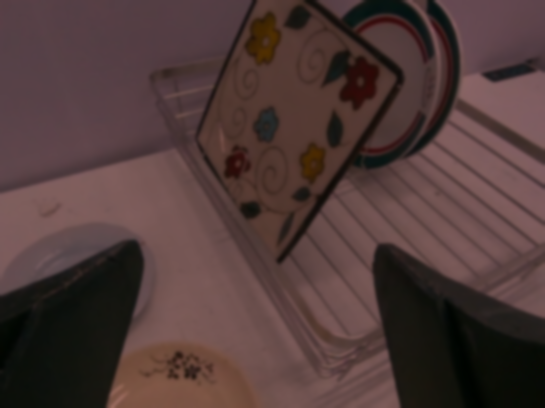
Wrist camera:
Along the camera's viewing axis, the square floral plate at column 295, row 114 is 0.39 m out.
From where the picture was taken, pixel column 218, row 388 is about 0.35 m away.
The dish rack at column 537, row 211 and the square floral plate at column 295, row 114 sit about 0.33 m from each other.
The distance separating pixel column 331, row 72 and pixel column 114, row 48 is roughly 0.26 m.
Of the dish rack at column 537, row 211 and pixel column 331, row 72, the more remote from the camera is the dish rack at column 537, row 211.
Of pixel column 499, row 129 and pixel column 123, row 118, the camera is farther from pixel column 123, row 118.
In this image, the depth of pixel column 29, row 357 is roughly 0.08 m.
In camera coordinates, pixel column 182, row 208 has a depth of 0.50 m.
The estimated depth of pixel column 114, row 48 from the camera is 0.47 m.
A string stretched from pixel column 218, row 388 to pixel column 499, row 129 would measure 0.39 m.
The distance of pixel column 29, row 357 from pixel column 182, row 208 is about 0.42 m.
